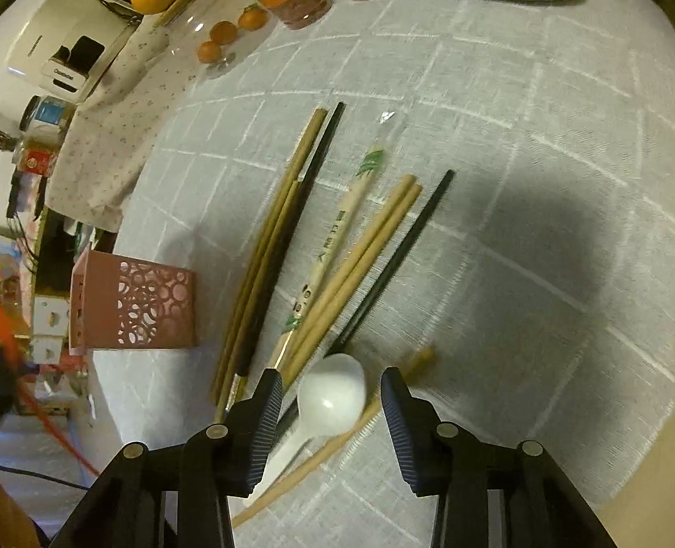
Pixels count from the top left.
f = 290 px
How far does the spot at pixel (452, 123) lie from the point of view of this shot? Report lengths in centimetres. 13.9 cm
How far does the stray chopstick at pixel (332, 452) lie from the point of view of this shot? Report lengths in centimetres. 13.9 cm
How far does the spot at pixel (435, 205) lie from the point of view of this shot? Report lengths in centimetres. 13.8 cm
